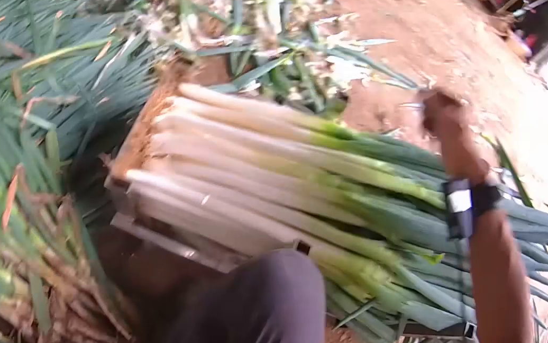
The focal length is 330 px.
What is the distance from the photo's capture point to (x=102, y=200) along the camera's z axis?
2.126 ft

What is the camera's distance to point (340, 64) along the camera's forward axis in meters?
1.217

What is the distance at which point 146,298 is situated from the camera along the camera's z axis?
759 millimetres

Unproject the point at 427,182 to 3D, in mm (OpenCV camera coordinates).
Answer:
(256, 12, 497)

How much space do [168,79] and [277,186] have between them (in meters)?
0.283

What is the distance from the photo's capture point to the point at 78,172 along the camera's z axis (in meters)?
0.602

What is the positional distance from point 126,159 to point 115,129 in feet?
0.814

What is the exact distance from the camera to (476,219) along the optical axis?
342 mm

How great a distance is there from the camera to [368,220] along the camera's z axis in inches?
18.81

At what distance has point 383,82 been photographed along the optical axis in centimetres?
133.0

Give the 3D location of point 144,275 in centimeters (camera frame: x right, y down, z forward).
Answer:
(-32.6, 26.7, 76.0)

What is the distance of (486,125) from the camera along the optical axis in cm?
160.6

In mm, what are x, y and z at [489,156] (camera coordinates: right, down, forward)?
(1159, -109, 1453)

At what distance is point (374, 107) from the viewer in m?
1.217
